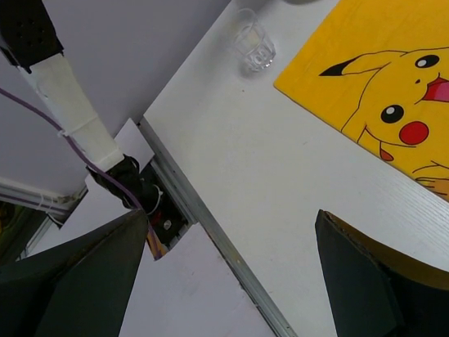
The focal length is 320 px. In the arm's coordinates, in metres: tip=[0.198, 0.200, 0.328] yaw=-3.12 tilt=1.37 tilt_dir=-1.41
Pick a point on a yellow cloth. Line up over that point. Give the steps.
Yellow cloth: at (419, 96)
Going straight down, the gripper lands at: (383, 288)
Offset right in the picture ~ 0.091 m
Offset up in the picture ~ 0.245 m
Picture right, in the arm's axes = (cos(yaw), sin(yaw)) = (cos(-3.12), sin(-3.12)) = (-1.000, -0.022)
Picture up, in the arm's axes = (-sin(yaw), cos(yaw)) = (0.022, -1.000)
Move = offset right * picture right + offset up * picture up = 0.091 * (-1.000, -0.022) + 0.245 * (0.022, -1.000) = (-0.086, -0.247) m
Target = tip + move = (0.198, 0.200) + (-0.086, -0.247) = (0.112, -0.047) m
Distance to move = sqrt((-0.086)**2 + (-0.247)**2) = 0.262 m
Lined up to begin with (within 0.02 m)? 0.262 >= 0.02, so no
